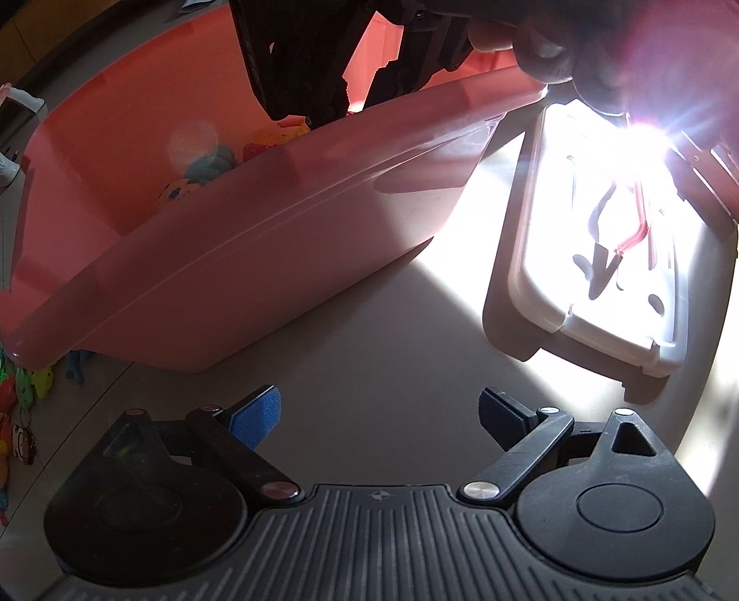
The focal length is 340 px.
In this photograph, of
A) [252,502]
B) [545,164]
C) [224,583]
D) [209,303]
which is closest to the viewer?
[224,583]

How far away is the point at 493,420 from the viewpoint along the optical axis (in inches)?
4.82

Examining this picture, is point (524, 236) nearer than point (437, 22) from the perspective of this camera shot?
No

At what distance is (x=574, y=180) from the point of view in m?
0.268

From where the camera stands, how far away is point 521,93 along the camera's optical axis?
106mm

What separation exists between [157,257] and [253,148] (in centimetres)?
17.4

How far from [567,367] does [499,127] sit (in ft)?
0.815

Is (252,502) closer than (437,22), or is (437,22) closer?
(252,502)

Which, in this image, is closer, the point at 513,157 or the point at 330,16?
the point at 330,16

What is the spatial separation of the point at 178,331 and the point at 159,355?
0.028m

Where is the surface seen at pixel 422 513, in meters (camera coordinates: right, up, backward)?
(0.008, -0.038, -0.055)

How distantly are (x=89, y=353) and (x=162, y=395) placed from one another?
9.6 cm

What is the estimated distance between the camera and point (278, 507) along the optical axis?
58mm

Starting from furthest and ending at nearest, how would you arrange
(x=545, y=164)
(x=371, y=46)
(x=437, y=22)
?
1. (x=545, y=164)
2. (x=371, y=46)
3. (x=437, y=22)

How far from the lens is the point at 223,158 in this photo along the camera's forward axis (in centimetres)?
21.8

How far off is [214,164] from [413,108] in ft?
0.601

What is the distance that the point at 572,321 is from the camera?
22.6cm

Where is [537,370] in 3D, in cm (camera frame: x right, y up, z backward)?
(11.6, -4.4, -22.7)

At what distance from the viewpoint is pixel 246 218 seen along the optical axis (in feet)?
0.289

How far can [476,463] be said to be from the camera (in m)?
0.206

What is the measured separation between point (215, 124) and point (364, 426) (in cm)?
24.5

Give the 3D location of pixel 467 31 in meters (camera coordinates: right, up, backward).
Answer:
(0.038, 0.120, -0.108)

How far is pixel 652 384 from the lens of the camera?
0.726ft
